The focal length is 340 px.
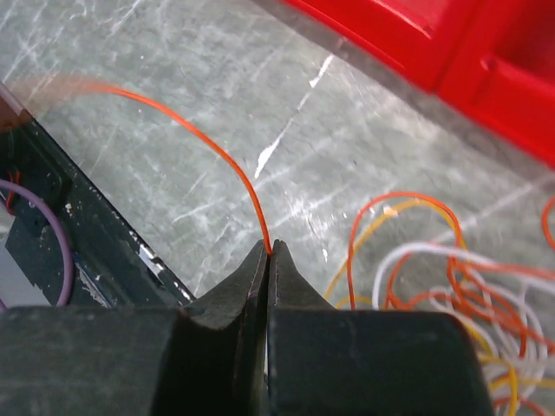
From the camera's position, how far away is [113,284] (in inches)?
11.22

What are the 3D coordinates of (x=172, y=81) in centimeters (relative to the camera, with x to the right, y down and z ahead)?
(-8.7, -9.8, 26.4)

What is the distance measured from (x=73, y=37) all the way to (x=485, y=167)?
0.366 metres

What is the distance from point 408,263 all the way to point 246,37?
0.600 feet

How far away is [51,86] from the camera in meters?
0.333

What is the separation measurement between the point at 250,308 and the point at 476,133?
0.514ft

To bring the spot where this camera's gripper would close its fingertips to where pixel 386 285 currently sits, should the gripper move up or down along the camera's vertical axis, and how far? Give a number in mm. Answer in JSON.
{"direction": "down", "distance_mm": 26}

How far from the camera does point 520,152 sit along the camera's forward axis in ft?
0.542

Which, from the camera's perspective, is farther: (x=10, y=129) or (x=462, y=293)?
(x=10, y=129)

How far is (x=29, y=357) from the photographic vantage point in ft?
0.101

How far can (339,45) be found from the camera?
8.12 inches

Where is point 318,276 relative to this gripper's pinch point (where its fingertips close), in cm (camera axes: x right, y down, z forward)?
(2.6, 2.5, 6.0)

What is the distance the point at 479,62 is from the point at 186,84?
20.0 centimetres

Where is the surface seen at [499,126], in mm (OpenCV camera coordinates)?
(89, -33, 140)

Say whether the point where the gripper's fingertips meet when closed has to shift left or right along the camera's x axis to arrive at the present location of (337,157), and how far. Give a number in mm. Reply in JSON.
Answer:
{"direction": "right", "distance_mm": 38}

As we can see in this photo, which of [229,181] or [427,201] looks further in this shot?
[229,181]

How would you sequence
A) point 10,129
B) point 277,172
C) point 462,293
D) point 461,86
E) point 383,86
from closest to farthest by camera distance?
point 461,86, point 462,293, point 383,86, point 277,172, point 10,129

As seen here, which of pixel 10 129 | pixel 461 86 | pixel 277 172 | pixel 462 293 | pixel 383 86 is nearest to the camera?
pixel 461 86

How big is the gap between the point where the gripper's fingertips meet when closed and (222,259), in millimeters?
101

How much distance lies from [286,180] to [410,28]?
0.110 m

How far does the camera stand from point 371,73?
198mm

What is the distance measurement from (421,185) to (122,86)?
0.254 metres

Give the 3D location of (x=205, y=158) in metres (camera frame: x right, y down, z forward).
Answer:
(-0.057, -0.035, 0.248)

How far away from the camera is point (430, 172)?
0.183 meters

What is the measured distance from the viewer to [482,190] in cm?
17.2

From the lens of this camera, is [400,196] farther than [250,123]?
No

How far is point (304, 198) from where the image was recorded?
0.703 feet
